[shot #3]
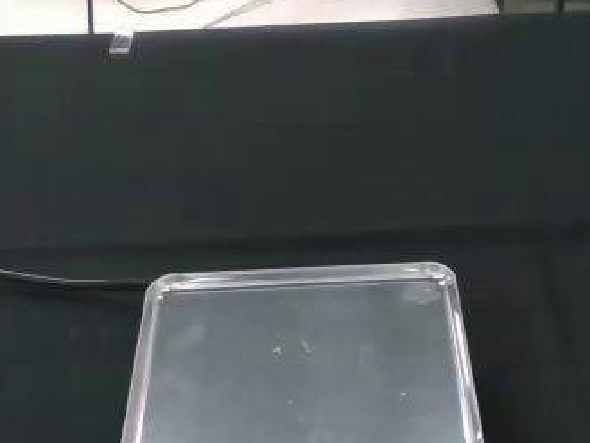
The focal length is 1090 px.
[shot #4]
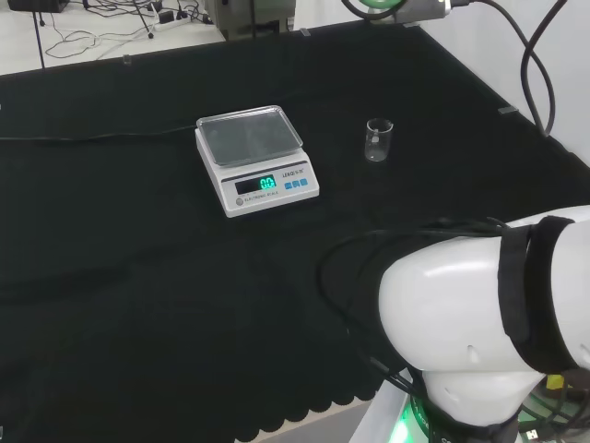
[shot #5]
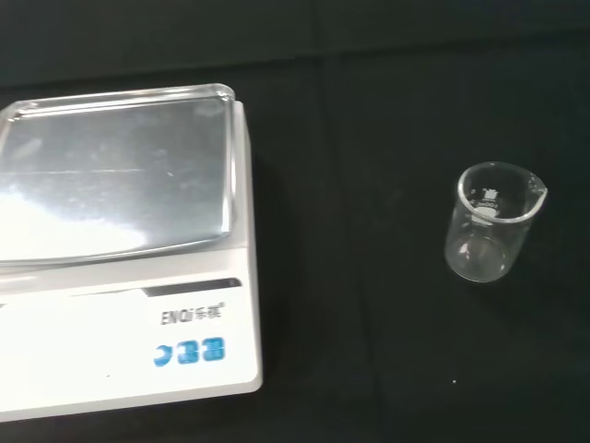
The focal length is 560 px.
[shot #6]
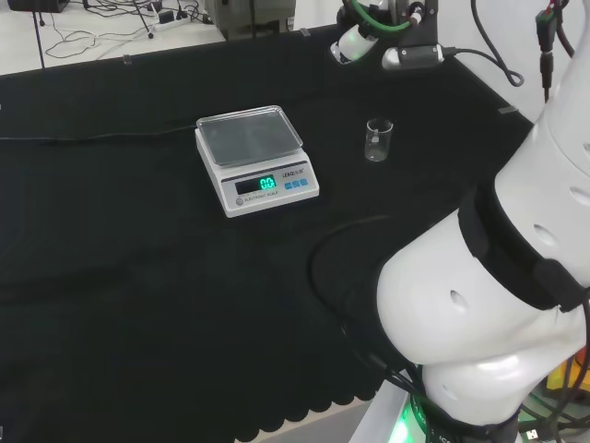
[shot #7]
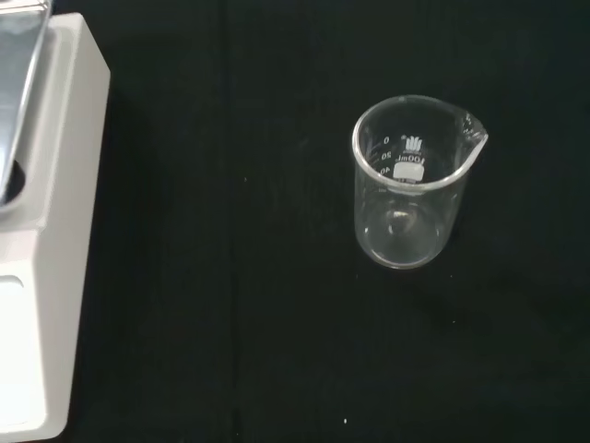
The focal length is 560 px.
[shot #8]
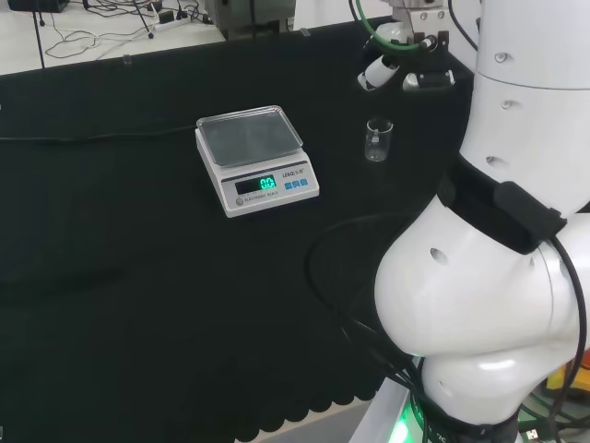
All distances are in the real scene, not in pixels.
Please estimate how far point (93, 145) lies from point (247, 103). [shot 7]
3.9 inches
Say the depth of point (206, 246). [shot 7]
12.1 inches
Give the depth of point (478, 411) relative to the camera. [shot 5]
14.1 inches
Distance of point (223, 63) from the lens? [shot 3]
39.8 inches
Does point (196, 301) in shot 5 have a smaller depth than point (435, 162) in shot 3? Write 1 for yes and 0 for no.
1
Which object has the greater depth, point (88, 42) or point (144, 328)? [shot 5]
point (88, 42)
